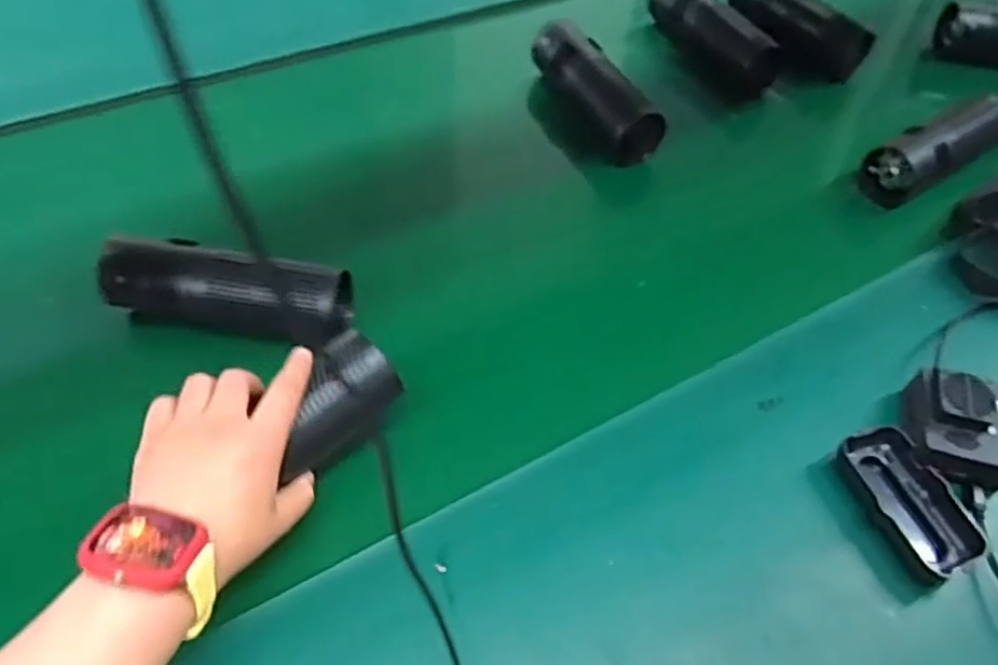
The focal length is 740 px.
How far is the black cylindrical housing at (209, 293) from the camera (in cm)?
52.8
